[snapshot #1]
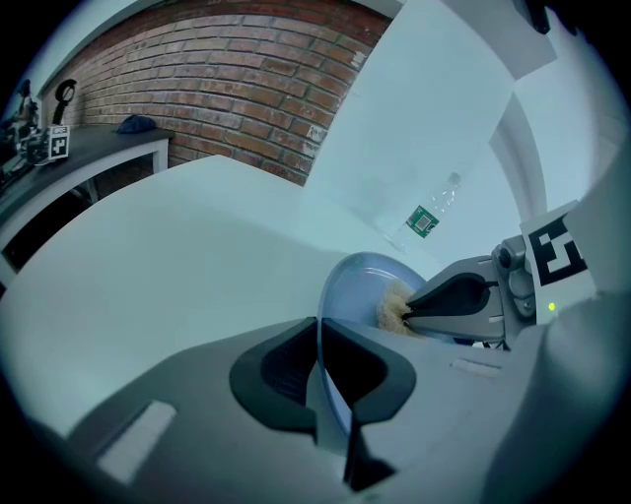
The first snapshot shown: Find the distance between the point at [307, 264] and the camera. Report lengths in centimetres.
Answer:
18.8
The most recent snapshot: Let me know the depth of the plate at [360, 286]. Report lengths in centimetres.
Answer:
16.9
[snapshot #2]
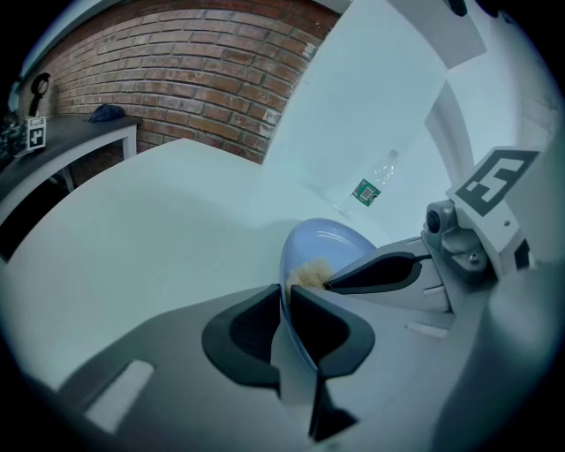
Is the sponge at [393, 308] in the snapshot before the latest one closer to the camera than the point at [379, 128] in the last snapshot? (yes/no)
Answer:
Yes
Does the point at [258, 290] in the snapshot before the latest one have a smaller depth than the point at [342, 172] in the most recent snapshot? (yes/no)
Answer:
Yes
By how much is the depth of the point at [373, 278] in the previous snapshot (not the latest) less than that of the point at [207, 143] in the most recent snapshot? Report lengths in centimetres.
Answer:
28.4
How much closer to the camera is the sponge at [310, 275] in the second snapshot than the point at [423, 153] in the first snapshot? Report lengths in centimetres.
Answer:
16.6
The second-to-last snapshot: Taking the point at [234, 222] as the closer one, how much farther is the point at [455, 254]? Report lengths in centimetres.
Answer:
28.6
